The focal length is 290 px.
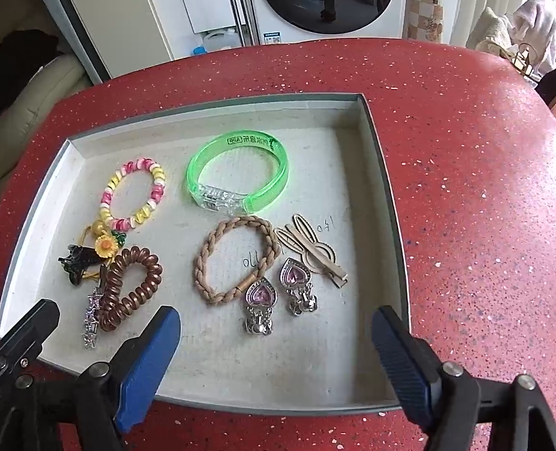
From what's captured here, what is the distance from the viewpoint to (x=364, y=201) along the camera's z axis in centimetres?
18.8

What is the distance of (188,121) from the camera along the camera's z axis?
22.6 cm

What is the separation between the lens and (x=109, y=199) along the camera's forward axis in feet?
0.696

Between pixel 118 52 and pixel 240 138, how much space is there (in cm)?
88.9

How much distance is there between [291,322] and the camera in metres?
0.155

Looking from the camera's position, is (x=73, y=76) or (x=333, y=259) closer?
(x=333, y=259)

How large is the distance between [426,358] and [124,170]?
0.252 metres

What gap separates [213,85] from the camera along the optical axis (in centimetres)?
28.9

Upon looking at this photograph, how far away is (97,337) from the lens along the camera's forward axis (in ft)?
0.532

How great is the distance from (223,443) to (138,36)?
3.309ft

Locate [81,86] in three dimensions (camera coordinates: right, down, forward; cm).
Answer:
(-72.5, -52.4, 80.5)

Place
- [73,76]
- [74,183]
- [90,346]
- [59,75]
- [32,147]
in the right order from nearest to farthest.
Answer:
1. [90,346]
2. [74,183]
3. [32,147]
4. [59,75]
5. [73,76]

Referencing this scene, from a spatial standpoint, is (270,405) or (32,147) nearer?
(270,405)

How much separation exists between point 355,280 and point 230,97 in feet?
0.713

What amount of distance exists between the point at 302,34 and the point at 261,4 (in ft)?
0.680

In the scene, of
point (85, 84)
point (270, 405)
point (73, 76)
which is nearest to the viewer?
point (270, 405)

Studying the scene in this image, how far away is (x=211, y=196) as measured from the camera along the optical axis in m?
0.187

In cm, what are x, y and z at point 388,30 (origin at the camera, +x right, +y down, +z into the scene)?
(44.9, -79.1, 91.6)

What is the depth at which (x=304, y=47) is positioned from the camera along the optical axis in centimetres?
31.6

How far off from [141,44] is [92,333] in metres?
0.925

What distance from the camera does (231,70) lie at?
0.303 m

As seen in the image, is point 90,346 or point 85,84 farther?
point 85,84

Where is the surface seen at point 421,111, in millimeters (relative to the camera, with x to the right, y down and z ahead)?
(135, -108, 234)
